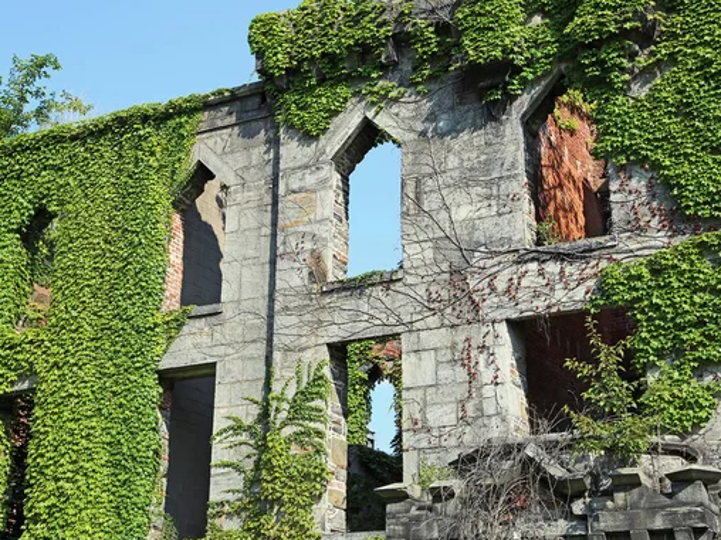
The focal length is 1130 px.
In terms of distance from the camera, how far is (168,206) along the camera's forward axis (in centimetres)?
1599

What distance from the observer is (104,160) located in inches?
653

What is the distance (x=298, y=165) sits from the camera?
15.2 metres

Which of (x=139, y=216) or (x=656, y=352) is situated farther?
(x=139, y=216)

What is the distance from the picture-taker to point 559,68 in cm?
1381

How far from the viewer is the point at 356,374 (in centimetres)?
1845

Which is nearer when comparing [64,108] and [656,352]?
[656,352]

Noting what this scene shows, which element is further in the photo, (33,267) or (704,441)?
(33,267)

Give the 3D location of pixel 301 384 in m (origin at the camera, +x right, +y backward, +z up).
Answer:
(-0.74, -14.10, -1.44)

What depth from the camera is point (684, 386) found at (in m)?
11.9

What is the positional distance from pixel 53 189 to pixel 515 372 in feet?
25.5

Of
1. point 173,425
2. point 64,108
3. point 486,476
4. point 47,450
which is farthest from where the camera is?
point 64,108

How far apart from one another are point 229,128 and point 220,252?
15.1 feet

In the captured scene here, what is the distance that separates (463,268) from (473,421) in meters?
1.90

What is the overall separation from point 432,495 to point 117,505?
4.97 metres

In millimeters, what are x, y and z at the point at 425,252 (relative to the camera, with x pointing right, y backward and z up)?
(798, -13928, 210)

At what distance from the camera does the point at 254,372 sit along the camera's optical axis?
14.6m

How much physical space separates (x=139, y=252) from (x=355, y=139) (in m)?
3.41

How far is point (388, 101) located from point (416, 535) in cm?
594

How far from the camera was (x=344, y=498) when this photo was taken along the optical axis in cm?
1395

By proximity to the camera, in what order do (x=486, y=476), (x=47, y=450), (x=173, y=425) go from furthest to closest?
(x=173, y=425)
(x=47, y=450)
(x=486, y=476)

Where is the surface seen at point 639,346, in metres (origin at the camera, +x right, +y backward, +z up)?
(3.03, -12.26, -0.83)

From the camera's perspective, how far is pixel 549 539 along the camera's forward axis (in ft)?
35.4
